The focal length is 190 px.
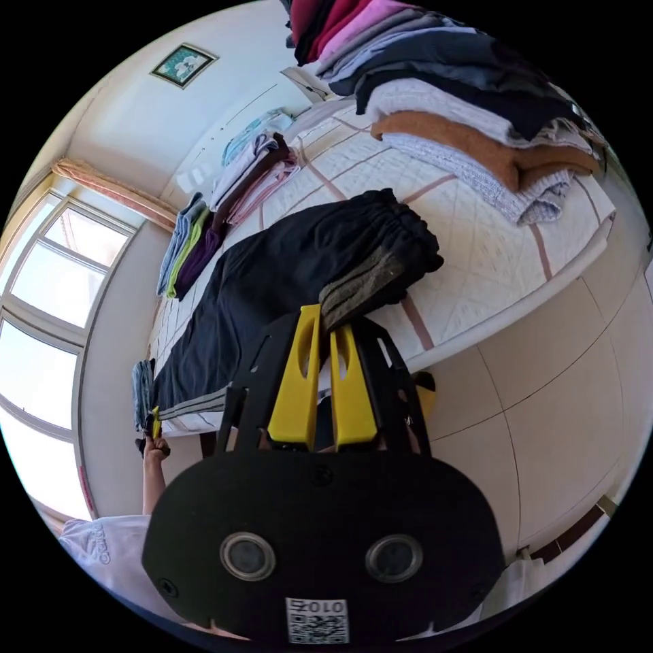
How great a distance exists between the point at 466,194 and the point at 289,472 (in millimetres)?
280

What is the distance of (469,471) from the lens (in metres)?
0.44

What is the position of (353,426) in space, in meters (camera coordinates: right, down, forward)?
(0.010, 0.033, 0.062)

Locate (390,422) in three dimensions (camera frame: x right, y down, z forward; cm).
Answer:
(2.3, 3.2, 6.2)

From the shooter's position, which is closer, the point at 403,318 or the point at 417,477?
the point at 417,477

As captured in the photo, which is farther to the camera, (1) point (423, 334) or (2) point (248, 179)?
(2) point (248, 179)

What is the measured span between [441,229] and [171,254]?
756 millimetres

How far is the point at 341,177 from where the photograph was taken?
0.29 metres

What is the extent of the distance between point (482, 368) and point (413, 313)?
572 millimetres

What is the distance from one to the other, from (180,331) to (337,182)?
0.64 metres

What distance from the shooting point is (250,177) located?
0.38 m

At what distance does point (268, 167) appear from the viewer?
14.52 inches

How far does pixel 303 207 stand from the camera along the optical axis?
0.32 metres

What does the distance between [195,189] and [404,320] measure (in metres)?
2.40

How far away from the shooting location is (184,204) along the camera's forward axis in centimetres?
146.2

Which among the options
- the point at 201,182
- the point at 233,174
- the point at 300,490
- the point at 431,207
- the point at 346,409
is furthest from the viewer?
the point at 201,182

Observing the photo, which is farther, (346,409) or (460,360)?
(460,360)

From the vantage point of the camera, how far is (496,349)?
501mm

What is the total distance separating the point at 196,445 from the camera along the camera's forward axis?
1106mm

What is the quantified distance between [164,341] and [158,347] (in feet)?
0.53

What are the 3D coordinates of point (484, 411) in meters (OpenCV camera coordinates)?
(0.537, 0.266, 0.477)

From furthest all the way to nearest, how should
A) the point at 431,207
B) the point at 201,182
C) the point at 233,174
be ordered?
1. the point at 201,182
2. the point at 233,174
3. the point at 431,207

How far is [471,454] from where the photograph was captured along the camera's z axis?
0.46 m
